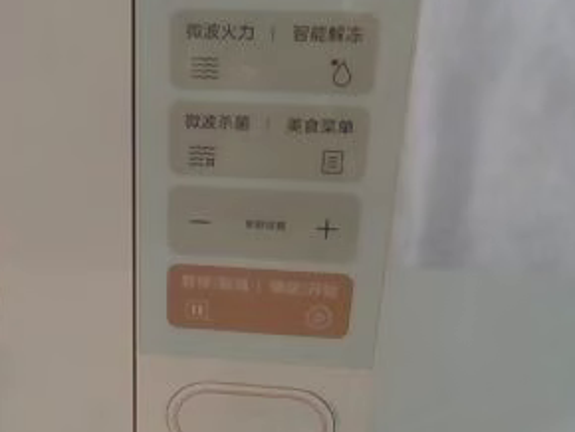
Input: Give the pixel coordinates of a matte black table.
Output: This photo doesn't show any matte black table.
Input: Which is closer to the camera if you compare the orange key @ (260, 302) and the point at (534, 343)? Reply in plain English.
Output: The orange key @ (260, 302), I think.
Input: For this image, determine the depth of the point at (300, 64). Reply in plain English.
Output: About 22.7 cm from the camera.
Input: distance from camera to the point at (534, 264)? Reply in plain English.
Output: It's roughly 59.4 cm from the lens.
